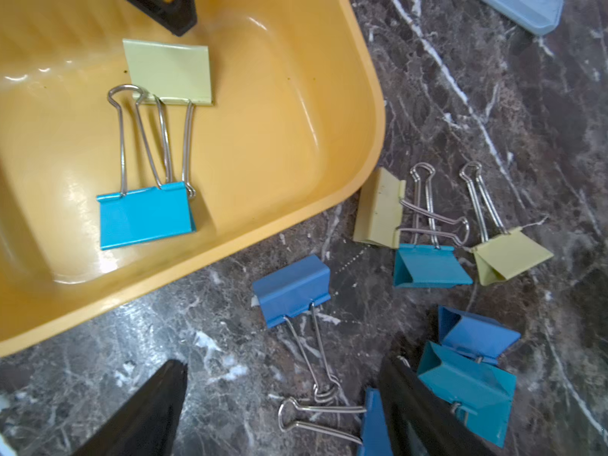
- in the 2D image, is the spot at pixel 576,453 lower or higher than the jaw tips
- In the 2D image, the spot at pixel 576,453 appears lower than the jaw tips.
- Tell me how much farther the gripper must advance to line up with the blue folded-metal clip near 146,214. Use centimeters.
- About 7.8 cm.
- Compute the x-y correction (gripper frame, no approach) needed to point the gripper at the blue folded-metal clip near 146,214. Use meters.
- The sideways and vertical offset from the gripper's axis to the blue folded-metal clip near 146,214 is 0.081 m to the left and 0.027 m up.
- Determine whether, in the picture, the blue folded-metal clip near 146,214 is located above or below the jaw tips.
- The blue folded-metal clip near 146,214 appears above the jaw tips in the picture.
